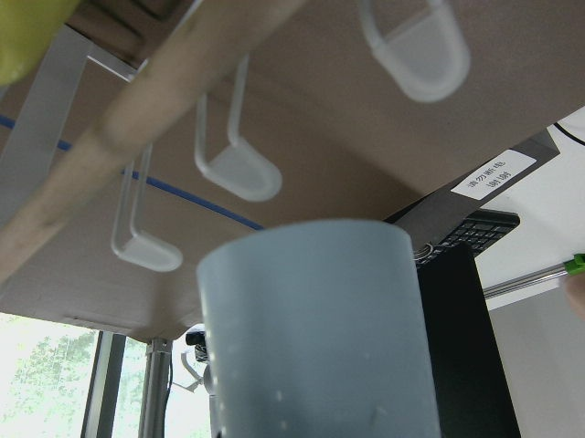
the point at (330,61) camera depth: 29.3 cm
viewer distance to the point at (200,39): 8.3 cm
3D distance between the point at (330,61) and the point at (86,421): 212.1 cm
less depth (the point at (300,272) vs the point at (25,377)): The point at (300,272)
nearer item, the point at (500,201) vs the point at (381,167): The point at (381,167)
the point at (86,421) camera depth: 188.8 cm
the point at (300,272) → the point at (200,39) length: 5.6 cm
